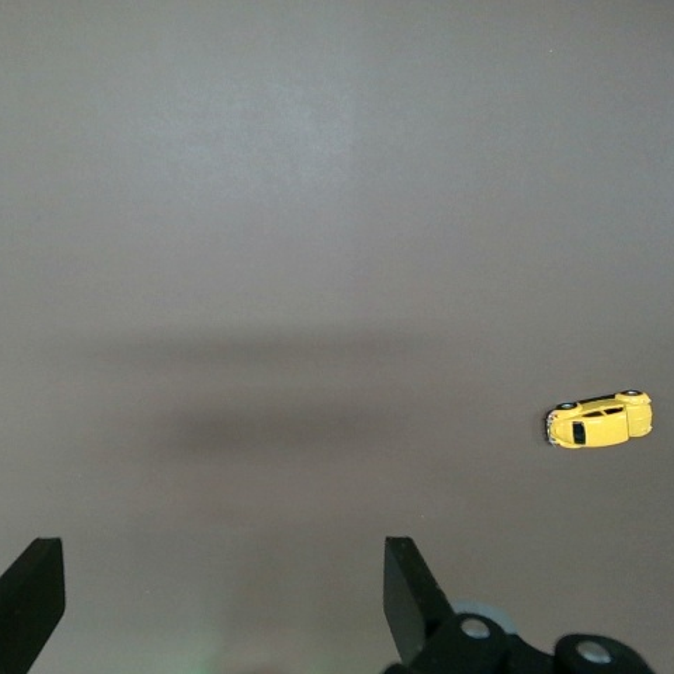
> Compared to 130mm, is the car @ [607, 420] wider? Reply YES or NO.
NO
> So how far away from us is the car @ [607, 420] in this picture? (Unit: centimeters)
approx. 55cm
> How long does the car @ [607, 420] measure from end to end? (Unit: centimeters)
approx. 11cm
